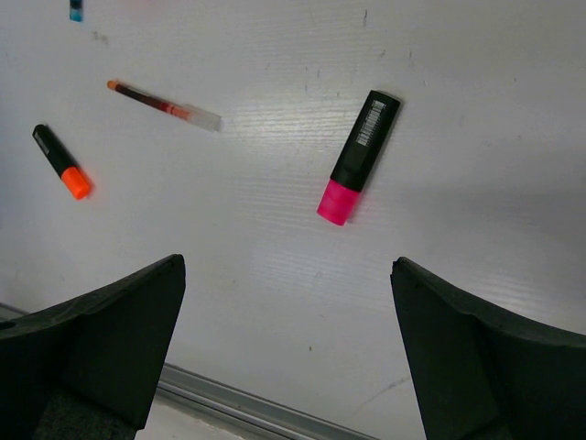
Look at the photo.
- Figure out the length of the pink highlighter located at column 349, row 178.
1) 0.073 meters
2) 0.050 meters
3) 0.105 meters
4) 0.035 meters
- 3) 0.105 meters
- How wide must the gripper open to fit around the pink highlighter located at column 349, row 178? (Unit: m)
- 0.025 meters
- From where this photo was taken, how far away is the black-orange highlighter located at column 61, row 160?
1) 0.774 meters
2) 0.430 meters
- 2) 0.430 meters
